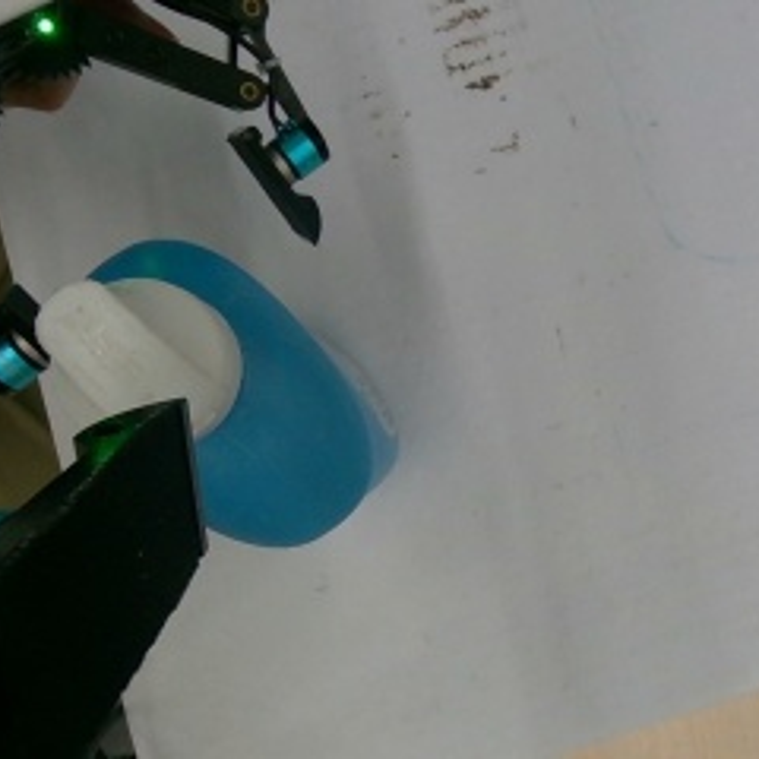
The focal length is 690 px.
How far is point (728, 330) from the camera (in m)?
0.324
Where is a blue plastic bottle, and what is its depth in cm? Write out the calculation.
Location: (298, 450)
Edge pixels: (192, 244), (324, 531)
Apparent size = √((324 − 192)² + (531 − 244)²) = 316 px
True size ≈ 7.4 cm
Depth = focal length × true size / apparent size = 690 × 7.4 / 316 = 16.2 cm
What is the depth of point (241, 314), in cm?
14.8
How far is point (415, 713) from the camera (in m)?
0.306
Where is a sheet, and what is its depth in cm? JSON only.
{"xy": [697, 213], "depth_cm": 32.9}
